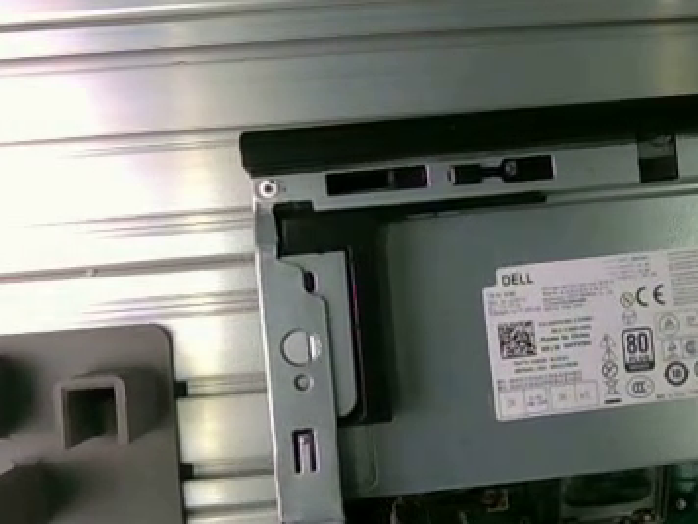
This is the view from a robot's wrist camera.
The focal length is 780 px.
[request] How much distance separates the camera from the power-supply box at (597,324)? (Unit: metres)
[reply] 0.214m
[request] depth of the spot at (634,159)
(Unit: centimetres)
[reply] 20.6cm
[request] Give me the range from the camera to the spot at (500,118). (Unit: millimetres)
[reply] 207mm
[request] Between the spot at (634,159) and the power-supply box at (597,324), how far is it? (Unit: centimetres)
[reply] 4.6cm
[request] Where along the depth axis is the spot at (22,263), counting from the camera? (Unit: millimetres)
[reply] 378mm
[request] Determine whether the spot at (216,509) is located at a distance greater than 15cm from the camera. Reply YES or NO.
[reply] YES
